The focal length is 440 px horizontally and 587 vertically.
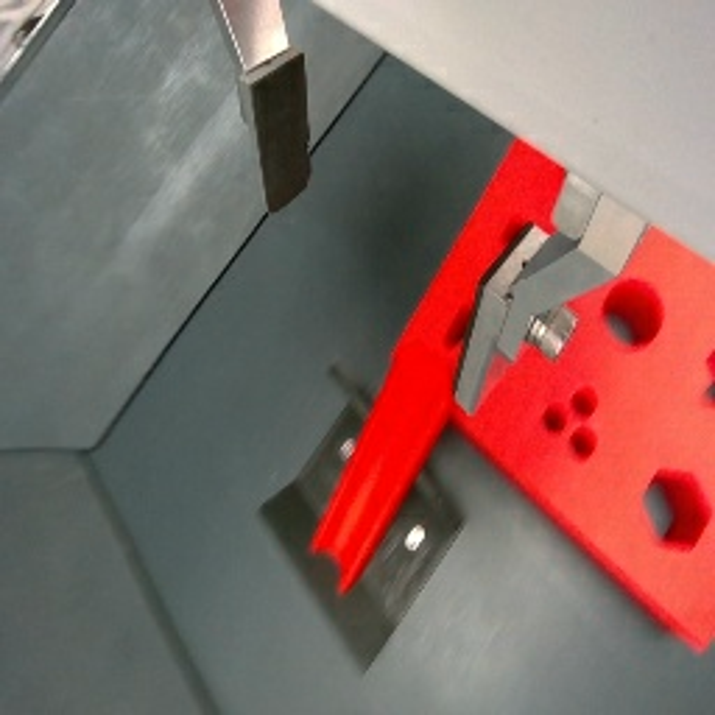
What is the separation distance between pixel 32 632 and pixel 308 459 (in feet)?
0.794

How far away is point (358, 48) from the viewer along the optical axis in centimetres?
43.3

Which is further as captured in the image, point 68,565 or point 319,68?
point 319,68

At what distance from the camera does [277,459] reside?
1.271 ft

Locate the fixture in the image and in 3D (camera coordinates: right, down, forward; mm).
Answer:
(414, 548), at (50, 111, 336)

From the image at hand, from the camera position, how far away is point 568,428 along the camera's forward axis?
0.286 metres

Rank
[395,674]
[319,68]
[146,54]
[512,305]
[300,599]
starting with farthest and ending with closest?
1. [319,68]
2. [146,54]
3. [300,599]
4. [395,674]
5. [512,305]

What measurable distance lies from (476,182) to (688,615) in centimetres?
28.3

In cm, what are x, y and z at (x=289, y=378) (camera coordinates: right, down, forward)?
(-5.5, 1.4, 40.1)

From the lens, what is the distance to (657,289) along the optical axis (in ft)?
0.948

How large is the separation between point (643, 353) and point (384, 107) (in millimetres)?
287

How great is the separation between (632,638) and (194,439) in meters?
0.371

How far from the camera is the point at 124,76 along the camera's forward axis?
382 millimetres

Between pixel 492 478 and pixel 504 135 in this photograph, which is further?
pixel 504 135

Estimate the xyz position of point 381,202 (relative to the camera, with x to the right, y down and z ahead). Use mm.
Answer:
(30, -110, 413)

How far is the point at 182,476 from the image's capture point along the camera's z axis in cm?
40.9

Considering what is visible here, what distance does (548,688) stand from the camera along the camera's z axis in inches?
11.85

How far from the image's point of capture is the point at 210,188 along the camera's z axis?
1.370ft
